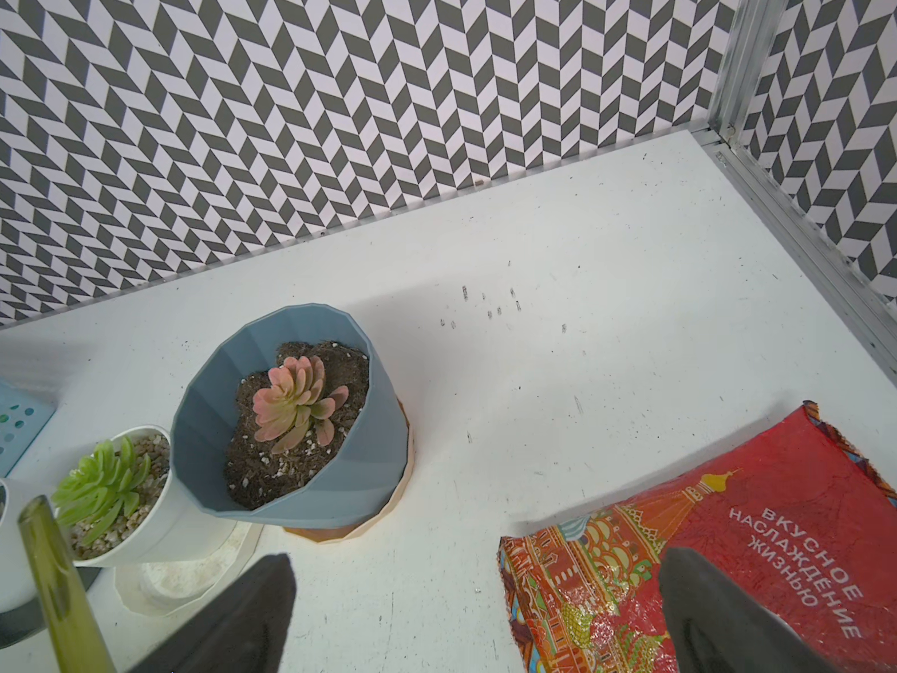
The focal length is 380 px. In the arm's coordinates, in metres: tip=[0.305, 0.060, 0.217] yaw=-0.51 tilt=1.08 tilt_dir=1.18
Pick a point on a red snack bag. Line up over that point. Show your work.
Red snack bag: at (738, 551)
Going straight down, the gripper lands at: (513, 605)
Gap right in the image ~ 0.127 m
Gap up in the image ~ 0.023 m
Image right, in the arm's axes = (cos(yaw), sin(yaw)) = (cos(-0.51), sin(-0.51)) = (0.873, -0.488)
Image up, in the arm's axes = (-sin(yaw), cos(yaw)) = (0.488, 0.873)
Move = gap right * image right + gap up * image up = 0.127 * (0.873, -0.488) + 0.023 * (0.488, 0.873) = (0.122, -0.042) m
Goal = tip + move = (0.305, 0.060) + (0.122, -0.042) = (0.427, 0.018) m
Distance to move = sqrt(0.122**2 + (-0.042)**2) = 0.129 m
Lined up already (within 0.02 m)? 0.129 >= 0.02, so no
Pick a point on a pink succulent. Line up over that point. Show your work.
Pink succulent: at (290, 412)
Going straight down, the gripper lands at: (513, 605)
Gap right in the image ~ -0.124 m
Gap up in the image ~ 0.091 m
Image right, in the arm's axes = (cos(yaw), sin(yaw)) = (cos(-0.51), sin(-0.51)) = (0.873, -0.488)
Image up, in the arm's axes = (-sin(yaw), cos(yaw)) = (0.488, 0.873)
Move = gap right * image right + gap up * image up = -0.124 * (0.873, -0.488) + 0.091 * (0.488, 0.873) = (-0.064, 0.140) m
Goal = tip + move = (0.305, 0.060) + (-0.064, 0.140) = (0.241, 0.200) m
Distance to move = sqrt((-0.064)**2 + 0.140**2) = 0.154 m
Lined up already (within 0.02 m)? 0.154 >= 0.02, so no
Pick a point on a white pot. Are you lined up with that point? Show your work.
White pot: at (112, 487)
Going straight down, the gripper lands at: (513, 605)
Gap right in the image ~ -0.257 m
Gap up in the image ~ 0.058 m
Image right, in the arm's axes = (cos(yaw), sin(yaw)) = (cos(-0.51), sin(-0.51)) = (0.873, -0.488)
Image up, in the arm's axes = (-sin(yaw), cos(yaw)) = (0.488, 0.873)
Move = gap right * image right + gap up * image up = -0.257 * (0.873, -0.488) + 0.058 * (0.488, 0.873) = (-0.196, 0.176) m
Goal = tip + move = (0.305, 0.060) + (-0.196, 0.176) = (0.109, 0.236) m
Distance to move = sqrt((-0.196)**2 + 0.176**2) = 0.263 m
Lined up (within 0.02 m)? 0.263 >= 0.02, so no
